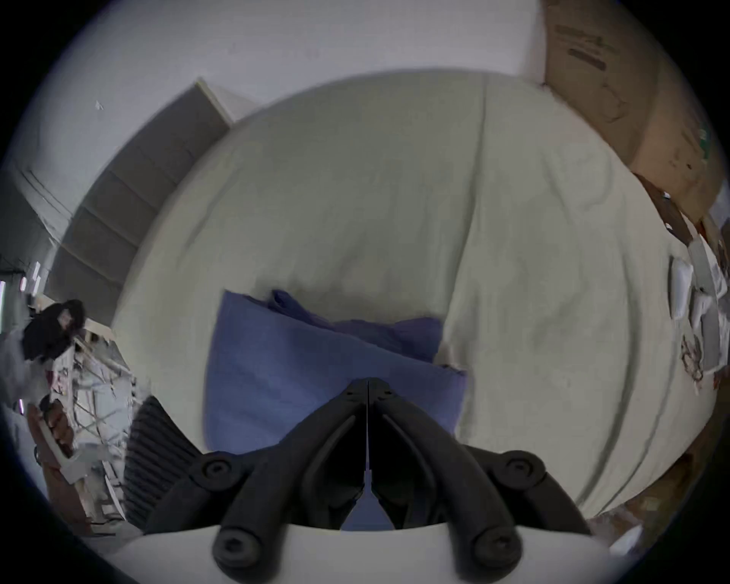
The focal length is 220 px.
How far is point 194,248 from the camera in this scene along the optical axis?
315mm

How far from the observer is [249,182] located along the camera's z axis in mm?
342

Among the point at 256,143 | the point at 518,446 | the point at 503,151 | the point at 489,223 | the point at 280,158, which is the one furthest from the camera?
the point at 256,143

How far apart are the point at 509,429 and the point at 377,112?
0.521 meters

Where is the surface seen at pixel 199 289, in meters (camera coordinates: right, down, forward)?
(-0.248, -0.004, 0.262)

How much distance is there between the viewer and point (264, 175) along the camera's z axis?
0.333 meters

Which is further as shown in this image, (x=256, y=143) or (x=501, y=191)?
(x=256, y=143)

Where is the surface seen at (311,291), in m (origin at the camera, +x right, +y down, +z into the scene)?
(-0.051, -0.001, 0.205)

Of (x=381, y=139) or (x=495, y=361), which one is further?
(x=381, y=139)

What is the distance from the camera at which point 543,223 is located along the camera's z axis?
0.169 meters

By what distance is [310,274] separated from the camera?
214 mm

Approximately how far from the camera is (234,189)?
351 mm

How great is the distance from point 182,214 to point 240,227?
346 millimetres

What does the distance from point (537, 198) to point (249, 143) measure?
2.257ft

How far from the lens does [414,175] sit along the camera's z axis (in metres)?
0.234

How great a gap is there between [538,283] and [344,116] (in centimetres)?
47.3

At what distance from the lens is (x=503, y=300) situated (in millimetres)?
156

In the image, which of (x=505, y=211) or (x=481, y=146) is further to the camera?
(x=481, y=146)

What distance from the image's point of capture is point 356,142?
298 millimetres

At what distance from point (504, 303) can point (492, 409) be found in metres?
0.086

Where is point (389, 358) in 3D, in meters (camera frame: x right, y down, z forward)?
(0.017, 0.046, 0.145)

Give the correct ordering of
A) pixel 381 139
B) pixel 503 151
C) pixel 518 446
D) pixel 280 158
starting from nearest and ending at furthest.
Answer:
pixel 518 446 → pixel 503 151 → pixel 381 139 → pixel 280 158

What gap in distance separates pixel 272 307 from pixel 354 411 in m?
0.156
